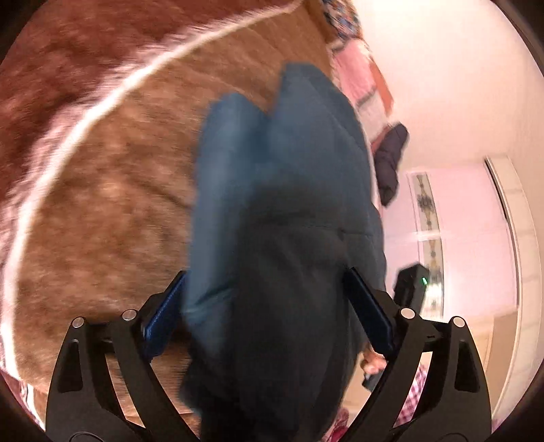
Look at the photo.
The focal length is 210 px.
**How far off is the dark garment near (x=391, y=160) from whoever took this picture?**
In camera coordinates, the dark garment near (x=391, y=160) has a depth of 126.3 centimeters.

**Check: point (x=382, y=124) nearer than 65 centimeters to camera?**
No

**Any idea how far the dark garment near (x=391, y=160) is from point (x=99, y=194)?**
The vector from the dark garment near (x=391, y=160) to point (x=99, y=194) has a length of 157.1 centimeters.

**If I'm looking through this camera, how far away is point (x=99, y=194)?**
The estimated depth of point (x=99, y=194) from the camera is 6.4 centimeters.

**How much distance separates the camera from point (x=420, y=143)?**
Measured from the camera, point (x=420, y=143) is 171.1 centimeters away.

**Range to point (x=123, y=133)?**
The image puts point (x=123, y=133) at a depth of 7.2 centimeters.

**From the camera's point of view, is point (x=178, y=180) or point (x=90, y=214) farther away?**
Between point (x=178, y=180) and point (x=90, y=214), the one that lies farther from the camera is point (x=178, y=180).

